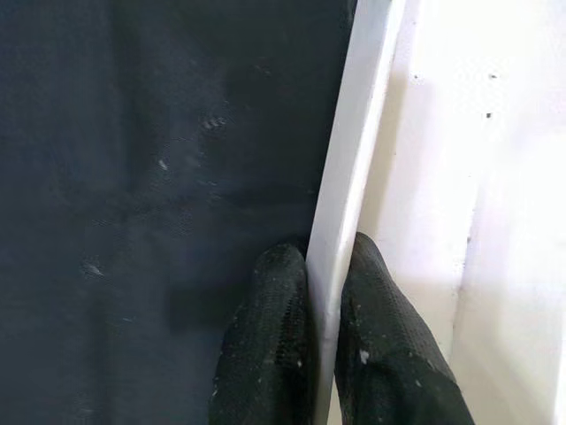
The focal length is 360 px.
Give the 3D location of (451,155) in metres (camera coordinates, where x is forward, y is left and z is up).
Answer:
(0.132, -0.061, 0.020)

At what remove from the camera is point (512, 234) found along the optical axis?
0.431ft

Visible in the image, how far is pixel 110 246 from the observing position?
0.115 metres

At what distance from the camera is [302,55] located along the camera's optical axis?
0.112m

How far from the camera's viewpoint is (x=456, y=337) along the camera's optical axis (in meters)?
0.129

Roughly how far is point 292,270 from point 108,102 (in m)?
0.077

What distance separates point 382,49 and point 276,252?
0.163 ft

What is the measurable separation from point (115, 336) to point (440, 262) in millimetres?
116

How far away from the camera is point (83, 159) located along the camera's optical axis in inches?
4.45

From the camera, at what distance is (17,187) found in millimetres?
110

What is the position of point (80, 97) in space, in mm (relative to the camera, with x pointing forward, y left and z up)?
(104, 62, 33)

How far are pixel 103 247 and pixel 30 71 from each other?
0.056m

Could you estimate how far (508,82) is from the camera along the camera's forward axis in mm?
135

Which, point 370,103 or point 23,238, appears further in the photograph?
point 23,238

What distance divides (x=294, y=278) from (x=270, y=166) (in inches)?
1.89

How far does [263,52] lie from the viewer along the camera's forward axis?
11.0 centimetres

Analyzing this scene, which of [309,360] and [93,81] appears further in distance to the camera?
[93,81]

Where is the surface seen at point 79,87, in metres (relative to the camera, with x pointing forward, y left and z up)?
(0.103, 0.061, 0.036)

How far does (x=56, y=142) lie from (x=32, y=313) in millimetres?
54

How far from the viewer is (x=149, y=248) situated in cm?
11.5

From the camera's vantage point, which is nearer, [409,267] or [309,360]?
[309,360]
